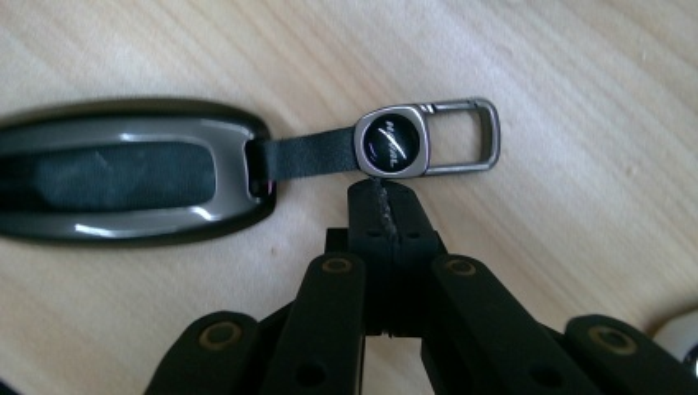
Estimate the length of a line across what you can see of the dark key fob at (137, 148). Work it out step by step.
Actual size ≈ 3.7 cm
Endpoints: (137, 101), (137, 237)
Apparent size = 237 − 101 = 136 px
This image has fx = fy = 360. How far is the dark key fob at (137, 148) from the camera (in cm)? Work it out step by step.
Depth = focal length × actual size / apparent size = 360 × 3.7 / 136 = 9.8 cm
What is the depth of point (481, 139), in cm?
10.9
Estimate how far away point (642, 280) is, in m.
0.117
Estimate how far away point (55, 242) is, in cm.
10.1
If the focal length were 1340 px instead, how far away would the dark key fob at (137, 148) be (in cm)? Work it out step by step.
Depth = focal length × actual size / apparent size = 1340 × 3.7 / 136 = 36.5 cm
